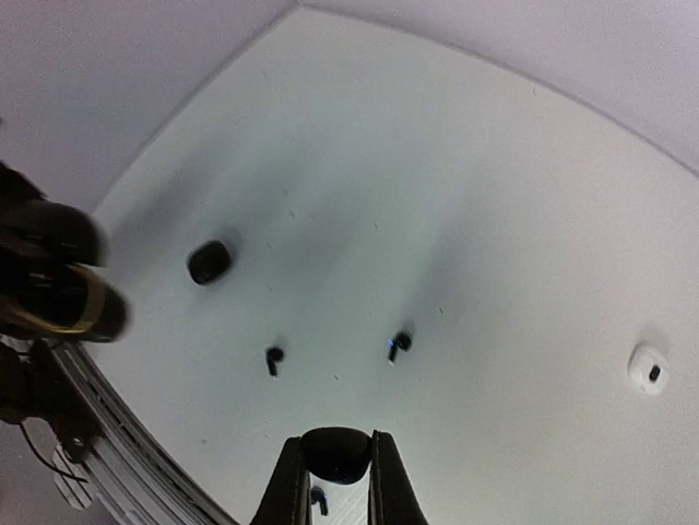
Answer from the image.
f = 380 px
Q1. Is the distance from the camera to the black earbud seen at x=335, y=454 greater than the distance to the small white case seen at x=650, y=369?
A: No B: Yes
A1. A

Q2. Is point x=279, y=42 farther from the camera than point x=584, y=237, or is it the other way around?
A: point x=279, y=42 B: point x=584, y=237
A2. A

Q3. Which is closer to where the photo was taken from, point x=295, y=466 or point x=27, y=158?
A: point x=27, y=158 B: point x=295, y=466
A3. B

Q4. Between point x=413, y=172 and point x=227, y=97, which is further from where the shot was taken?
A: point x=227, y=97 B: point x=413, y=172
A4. A

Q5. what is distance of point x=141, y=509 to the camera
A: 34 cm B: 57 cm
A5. A

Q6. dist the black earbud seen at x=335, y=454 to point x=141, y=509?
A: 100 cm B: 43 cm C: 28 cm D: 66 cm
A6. B

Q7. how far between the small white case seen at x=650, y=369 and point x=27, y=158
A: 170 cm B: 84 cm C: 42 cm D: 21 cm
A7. B

